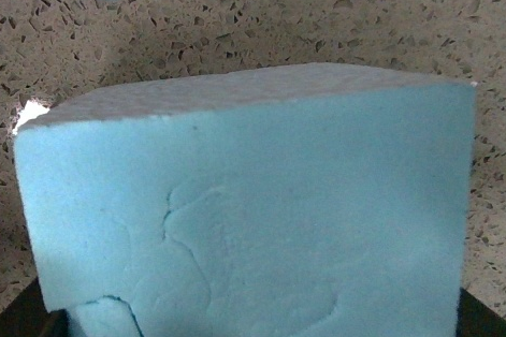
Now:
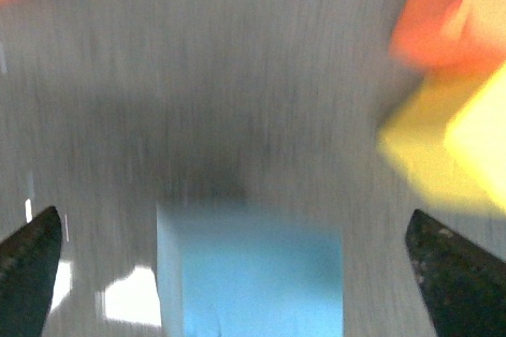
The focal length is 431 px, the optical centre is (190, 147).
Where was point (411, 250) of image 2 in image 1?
on the gripper
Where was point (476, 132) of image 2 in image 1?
out of view
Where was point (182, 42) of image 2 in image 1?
out of view
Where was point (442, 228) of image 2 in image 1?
on the gripper
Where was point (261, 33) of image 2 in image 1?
out of view
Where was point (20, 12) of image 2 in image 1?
out of view
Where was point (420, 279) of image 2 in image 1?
on the gripper
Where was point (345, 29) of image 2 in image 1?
out of view
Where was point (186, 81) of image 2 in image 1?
out of view
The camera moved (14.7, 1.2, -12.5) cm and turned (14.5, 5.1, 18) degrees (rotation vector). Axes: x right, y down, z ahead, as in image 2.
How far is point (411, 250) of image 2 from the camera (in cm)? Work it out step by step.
Same point in image 1: it moves with the camera, so can't triangulate
Depth by eye ≈ 9.9 cm
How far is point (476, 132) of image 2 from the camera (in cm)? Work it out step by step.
Same point in image 1: out of view, so can't triangulate
Depth by eye ≈ 23.3 cm
